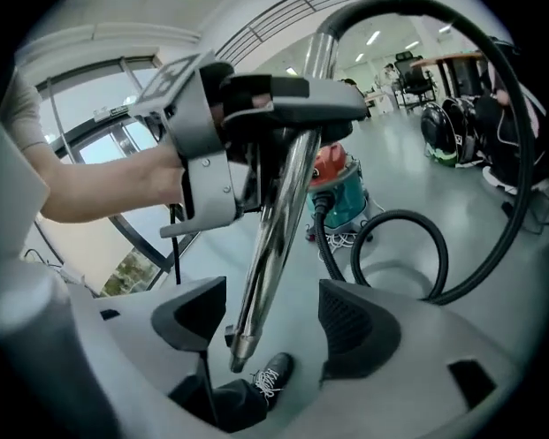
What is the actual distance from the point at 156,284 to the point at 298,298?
210.4cm

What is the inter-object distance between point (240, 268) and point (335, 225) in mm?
711

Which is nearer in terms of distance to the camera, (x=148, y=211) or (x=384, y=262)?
(x=384, y=262)

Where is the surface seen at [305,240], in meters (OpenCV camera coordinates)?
(0.192, 0.132, 0.817)

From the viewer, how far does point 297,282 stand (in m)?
0.631

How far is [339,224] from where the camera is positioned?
0.619 meters

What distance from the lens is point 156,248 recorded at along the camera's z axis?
1590mm

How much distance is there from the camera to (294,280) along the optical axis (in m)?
0.646

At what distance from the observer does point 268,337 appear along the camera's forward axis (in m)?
0.474

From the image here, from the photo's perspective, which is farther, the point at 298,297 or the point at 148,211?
the point at 148,211

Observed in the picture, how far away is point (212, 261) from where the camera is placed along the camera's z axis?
1.239 meters

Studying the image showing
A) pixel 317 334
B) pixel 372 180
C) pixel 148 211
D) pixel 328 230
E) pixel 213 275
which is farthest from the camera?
pixel 148 211

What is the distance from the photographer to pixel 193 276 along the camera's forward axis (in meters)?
1.200

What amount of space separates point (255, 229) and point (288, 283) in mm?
720

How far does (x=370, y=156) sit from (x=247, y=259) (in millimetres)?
1522

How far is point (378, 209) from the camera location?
0.658 m

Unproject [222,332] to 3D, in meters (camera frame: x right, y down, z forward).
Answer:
(-0.279, 0.624, 0.578)
